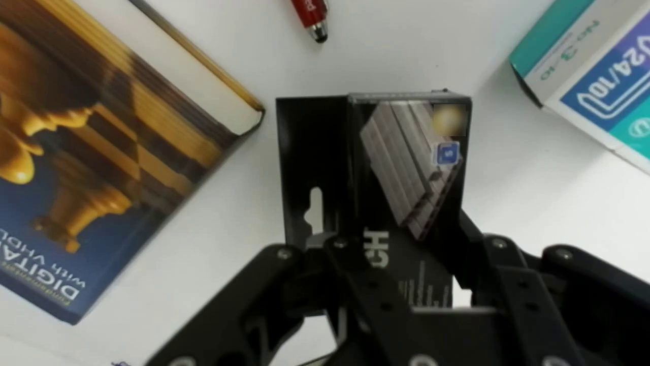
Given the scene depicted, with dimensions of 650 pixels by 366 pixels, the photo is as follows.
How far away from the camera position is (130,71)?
0.161 m

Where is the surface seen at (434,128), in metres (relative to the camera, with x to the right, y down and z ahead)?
(0.036, -0.019, 0.125)

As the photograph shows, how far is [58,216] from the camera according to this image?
0.720ft

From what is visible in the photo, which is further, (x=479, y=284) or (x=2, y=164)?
(x=2, y=164)

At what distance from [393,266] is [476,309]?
0.152ft

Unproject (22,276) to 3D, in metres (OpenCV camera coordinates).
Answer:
(-0.212, 0.063, 0.258)

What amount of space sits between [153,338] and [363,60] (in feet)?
1.086

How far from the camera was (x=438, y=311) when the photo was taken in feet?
0.314

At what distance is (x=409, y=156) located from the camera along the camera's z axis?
128mm

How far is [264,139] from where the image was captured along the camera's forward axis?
21.7cm

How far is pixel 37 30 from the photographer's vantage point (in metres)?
0.158

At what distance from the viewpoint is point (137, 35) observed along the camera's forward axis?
6.52 inches

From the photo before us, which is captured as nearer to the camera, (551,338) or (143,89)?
(551,338)

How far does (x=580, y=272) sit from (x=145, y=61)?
0.583 feet

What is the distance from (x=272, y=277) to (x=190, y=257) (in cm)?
20.1

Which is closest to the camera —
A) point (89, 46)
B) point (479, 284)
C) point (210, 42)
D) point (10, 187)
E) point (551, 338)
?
point (551, 338)

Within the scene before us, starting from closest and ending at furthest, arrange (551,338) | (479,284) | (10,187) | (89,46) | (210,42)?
(551,338)
(479,284)
(89,46)
(210,42)
(10,187)

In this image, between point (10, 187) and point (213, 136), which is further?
point (10, 187)

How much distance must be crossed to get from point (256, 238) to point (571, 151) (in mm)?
196

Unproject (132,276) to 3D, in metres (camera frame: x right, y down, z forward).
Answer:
(-0.163, 0.077, 0.310)

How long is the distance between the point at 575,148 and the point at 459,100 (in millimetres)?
106

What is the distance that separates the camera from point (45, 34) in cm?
15.9

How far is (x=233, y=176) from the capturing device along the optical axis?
23.5 cm
